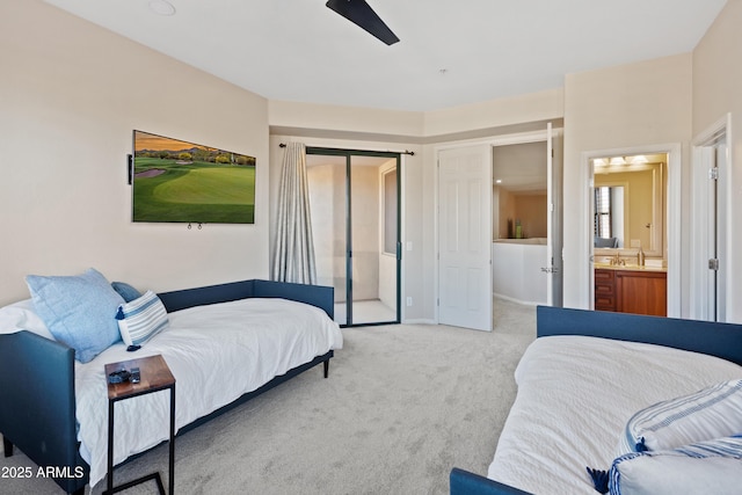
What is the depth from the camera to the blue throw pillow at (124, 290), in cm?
253.5
